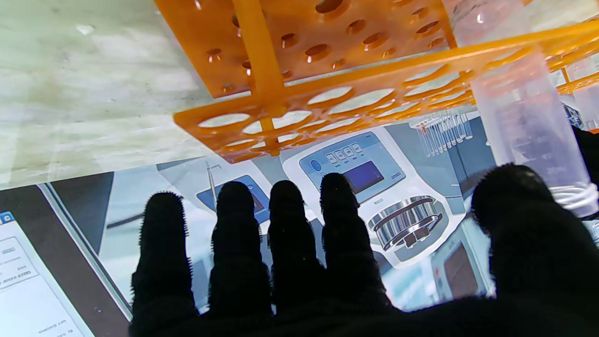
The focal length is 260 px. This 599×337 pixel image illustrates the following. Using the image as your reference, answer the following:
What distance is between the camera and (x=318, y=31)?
128 mm

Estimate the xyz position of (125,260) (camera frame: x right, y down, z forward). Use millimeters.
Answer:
(-250, 132, 368)

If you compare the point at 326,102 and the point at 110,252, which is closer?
the point at 326,102

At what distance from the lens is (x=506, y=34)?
0.368 feet

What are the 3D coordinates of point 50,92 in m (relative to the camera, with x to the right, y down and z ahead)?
(-0.128, -0.039, 0.130)

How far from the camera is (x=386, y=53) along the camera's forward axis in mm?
175

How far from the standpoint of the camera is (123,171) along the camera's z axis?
1.270 ft

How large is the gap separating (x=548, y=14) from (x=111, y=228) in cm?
55.0

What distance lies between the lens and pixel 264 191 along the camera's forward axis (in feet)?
1.664

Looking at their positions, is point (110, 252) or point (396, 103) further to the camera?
point (110, 252)

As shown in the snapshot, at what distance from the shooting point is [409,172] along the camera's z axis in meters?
0.784

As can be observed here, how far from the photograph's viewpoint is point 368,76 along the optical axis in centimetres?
7.8

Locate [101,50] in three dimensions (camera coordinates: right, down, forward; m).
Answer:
(-0.087, -0.052, 0.111)

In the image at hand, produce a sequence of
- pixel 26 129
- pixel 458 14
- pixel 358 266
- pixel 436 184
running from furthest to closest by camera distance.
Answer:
pixel 436 184, pixel 26 129, pixel 458 14, pixel 358 266

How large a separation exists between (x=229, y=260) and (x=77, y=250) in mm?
380

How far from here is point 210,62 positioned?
0.128 m

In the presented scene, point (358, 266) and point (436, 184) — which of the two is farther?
point (436, 184)

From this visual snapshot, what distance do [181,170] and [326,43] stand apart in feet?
1.210

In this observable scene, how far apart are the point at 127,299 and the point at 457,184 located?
1017mm

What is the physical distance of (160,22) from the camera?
10.5 centimetres

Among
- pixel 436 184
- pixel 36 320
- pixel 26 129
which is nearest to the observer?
pixel 26 129

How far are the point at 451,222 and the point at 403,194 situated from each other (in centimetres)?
25.5

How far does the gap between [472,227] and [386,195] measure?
1.542ft
